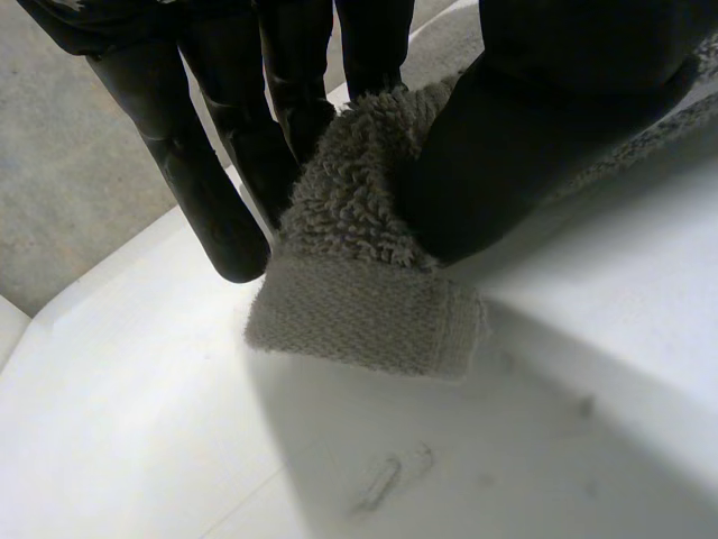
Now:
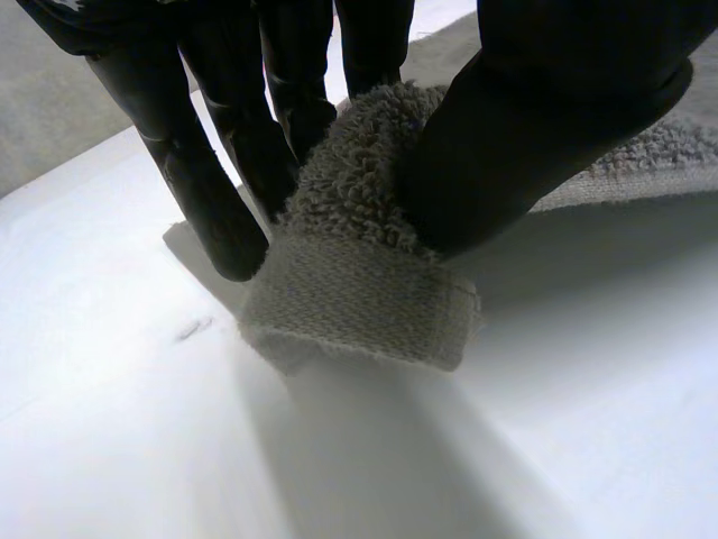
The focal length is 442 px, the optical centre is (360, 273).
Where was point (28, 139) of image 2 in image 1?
[79, 226]
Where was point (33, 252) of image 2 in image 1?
[75, 354]
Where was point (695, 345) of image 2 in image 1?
out of view
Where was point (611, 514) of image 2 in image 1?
out of view
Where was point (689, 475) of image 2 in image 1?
out of view
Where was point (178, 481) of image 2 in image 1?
out of view
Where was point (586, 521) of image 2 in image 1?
out of view
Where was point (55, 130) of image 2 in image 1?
[107, 211]
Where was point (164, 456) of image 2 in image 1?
out of view
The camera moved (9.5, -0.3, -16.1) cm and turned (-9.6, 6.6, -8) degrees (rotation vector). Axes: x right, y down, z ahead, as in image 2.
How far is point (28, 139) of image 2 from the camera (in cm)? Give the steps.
In image 1: (79, 226)
Lens distortion: small
Corrected for the turn = (79, 226) rotated by (9.6, -6.6, 8) degrees = (3, 93)
Disparity in y = 93 − 139 = -46 px
Pixels from centre = 93 − 273 = -180 px
Depth = (focal length × move down − pixels from centre × move ahead) / disparity = (442 × (-0.3) − (-180) × (-16.1)) / (-46) = (-132.6 − 2898) / (-46) = -3030.6 / (-46) = 65.9 cm
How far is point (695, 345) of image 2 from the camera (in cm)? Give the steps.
In image 1: out of view, so can't triangulate
Estimated depth ≈ 19.0 cm
